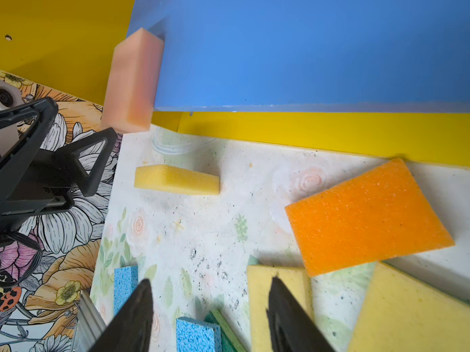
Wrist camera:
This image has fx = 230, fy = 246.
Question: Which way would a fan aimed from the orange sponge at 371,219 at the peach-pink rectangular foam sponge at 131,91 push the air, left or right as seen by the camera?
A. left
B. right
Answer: A

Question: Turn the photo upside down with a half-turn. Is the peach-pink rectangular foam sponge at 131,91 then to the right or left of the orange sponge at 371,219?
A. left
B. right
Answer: B

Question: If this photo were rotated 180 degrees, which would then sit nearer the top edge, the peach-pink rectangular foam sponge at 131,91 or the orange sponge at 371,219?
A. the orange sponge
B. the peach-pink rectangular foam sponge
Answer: A

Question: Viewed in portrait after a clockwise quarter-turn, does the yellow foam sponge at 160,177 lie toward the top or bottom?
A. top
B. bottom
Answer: A

